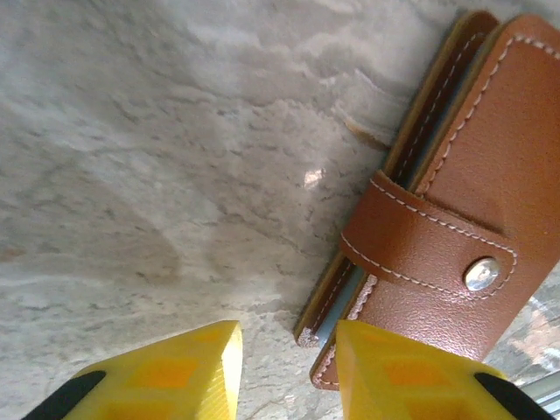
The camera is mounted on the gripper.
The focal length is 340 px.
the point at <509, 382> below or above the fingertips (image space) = below
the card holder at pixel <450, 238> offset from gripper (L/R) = right 0.037 m
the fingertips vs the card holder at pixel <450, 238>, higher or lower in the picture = lower
